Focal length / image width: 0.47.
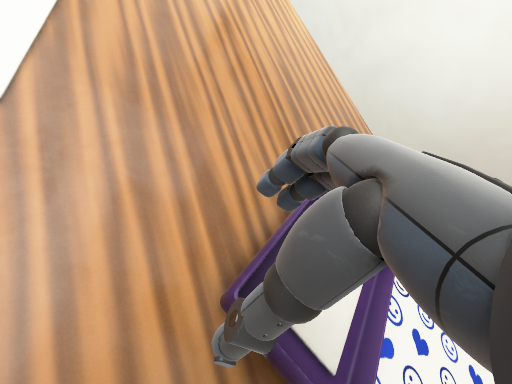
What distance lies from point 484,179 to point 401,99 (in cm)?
116.8

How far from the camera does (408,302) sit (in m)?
0.360

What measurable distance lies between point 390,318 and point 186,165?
1.036 feet

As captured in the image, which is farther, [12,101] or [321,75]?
[321,75]

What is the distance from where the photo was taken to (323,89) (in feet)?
1.928

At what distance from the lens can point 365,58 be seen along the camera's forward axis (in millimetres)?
1121

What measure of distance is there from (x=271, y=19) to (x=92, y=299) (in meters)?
0.690

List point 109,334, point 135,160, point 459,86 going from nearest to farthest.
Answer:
point 109,334
point 135,160
point 459,86

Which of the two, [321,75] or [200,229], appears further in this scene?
[321,75]

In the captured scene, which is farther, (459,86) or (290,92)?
(459,86)

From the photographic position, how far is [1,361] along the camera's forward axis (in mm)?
134

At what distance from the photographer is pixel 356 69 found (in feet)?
3.793

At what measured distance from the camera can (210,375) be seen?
0.184m

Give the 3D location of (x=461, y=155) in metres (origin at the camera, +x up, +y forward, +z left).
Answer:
(0.130, 0.891, -0.730)

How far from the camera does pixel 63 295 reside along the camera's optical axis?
0.525 feet

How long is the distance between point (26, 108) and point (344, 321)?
1.152 feet

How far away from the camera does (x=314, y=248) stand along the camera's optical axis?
0.073 m

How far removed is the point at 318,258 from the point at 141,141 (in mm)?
228

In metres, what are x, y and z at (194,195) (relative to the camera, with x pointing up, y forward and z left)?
(-0.004, 0.250, 0.061)

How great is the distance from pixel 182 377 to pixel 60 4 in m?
0.383

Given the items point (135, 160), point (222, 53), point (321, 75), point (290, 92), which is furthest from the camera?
point (321, 75)

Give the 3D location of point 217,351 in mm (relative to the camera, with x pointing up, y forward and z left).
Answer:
(-69, 109, 17)

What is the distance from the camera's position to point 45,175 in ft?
0.612
